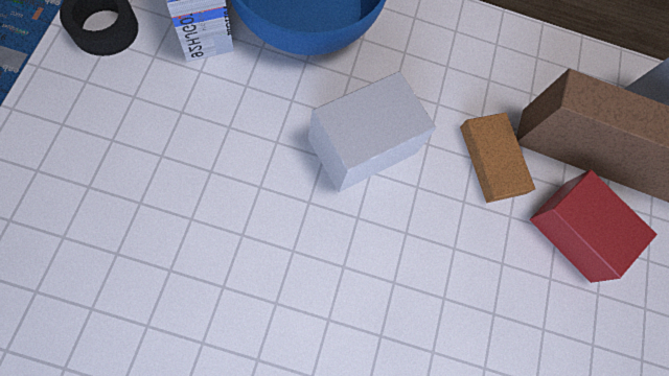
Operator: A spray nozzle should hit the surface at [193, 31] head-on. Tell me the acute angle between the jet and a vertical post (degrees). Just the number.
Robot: 90
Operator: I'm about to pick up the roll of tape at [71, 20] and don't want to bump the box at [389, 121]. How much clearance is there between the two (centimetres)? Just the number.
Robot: 15.2
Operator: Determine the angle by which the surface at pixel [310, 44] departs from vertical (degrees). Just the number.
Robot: 6
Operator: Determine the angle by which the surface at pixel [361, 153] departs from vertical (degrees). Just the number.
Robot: 90
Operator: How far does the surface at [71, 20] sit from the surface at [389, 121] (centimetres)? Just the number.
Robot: 23.7
